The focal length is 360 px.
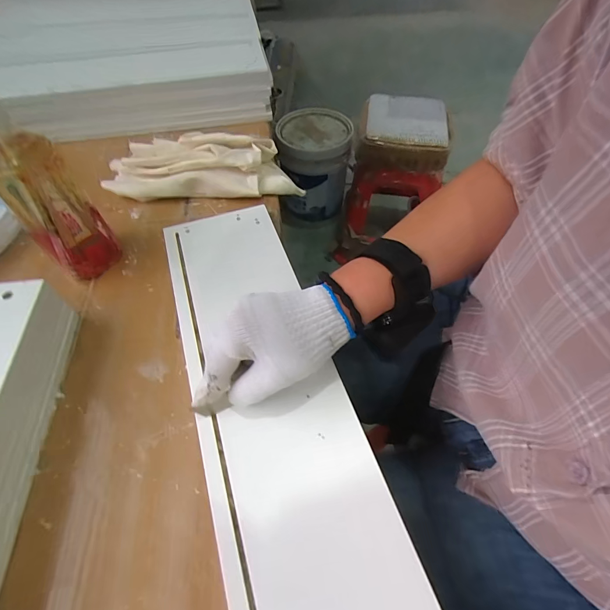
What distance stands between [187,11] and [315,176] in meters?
0.83

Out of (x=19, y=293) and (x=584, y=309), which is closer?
(x=584, y=309)

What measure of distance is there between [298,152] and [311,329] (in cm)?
127.8

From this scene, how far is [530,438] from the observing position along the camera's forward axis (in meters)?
0.22

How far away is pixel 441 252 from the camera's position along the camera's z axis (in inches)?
11.39

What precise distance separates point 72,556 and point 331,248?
137.0 cm

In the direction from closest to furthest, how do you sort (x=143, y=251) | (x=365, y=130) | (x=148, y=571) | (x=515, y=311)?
1. (x=515, y=311)
2. (x=148, y=571)
3. (x=143, y=251)
4. (x=365, y=130)

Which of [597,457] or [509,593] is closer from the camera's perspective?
[597,457]

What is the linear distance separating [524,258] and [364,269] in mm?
112

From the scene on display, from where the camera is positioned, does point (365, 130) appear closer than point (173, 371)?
No

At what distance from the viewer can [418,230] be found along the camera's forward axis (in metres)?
0.30

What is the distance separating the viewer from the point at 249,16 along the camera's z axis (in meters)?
0.69

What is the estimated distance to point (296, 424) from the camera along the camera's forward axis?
301 millimetres

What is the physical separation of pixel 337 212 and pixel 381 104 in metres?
0.58

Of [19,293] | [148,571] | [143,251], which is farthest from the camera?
[143,251]

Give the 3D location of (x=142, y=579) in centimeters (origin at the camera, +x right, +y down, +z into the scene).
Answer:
(-11.3, 19.0, 25.0)

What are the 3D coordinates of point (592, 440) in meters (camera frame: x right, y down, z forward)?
(0.148, 0.070, 0.186)

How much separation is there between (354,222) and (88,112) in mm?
973

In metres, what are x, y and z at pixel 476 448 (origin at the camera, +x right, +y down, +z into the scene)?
(0.156, 0.130, 0.327)

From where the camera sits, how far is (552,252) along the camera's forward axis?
191 mm

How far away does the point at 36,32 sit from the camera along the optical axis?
0.70 metres

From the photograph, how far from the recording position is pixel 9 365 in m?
0.32

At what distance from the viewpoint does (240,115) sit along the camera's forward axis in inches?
23.82
